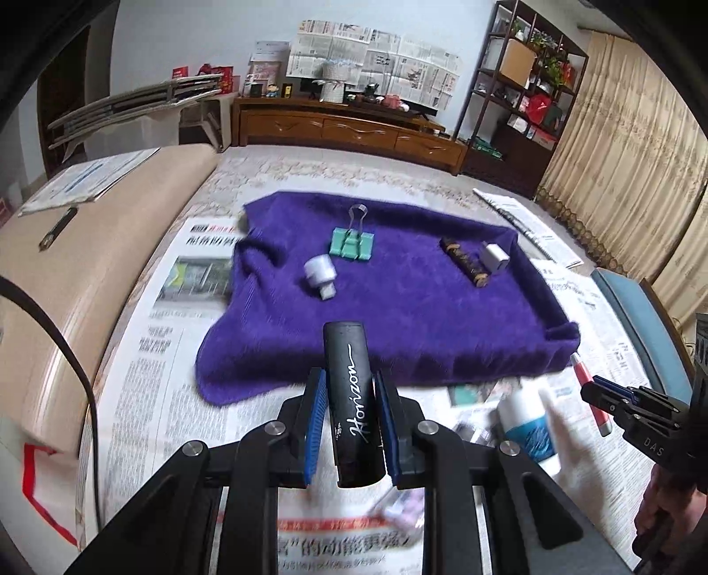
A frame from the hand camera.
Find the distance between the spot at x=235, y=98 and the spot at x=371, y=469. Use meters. 2.190 meters.
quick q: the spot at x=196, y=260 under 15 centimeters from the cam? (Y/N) N.
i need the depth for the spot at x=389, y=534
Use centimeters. 12.2 centimeters.
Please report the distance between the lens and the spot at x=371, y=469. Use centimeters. 9.5 centimeters.
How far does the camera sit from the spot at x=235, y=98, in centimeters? 138.7 centimeters.
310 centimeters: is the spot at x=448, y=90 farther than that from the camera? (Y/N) N.
